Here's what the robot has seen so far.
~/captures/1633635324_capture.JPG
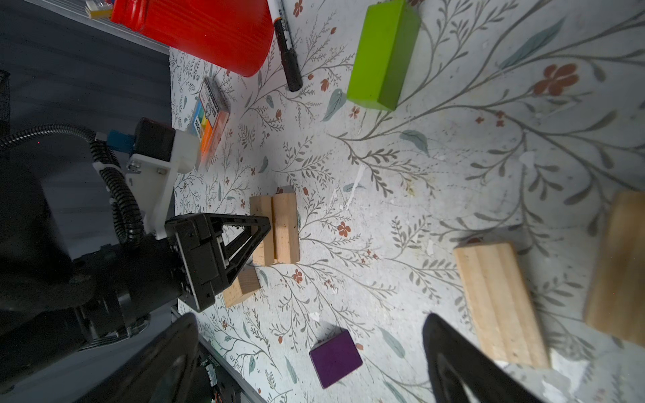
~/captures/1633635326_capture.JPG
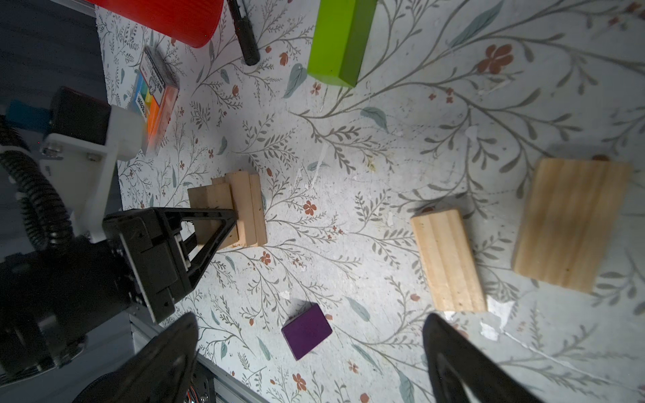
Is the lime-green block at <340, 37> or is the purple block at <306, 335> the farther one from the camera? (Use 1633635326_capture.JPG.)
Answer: the purple block
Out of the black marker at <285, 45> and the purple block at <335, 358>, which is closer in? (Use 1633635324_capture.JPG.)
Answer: the purple block
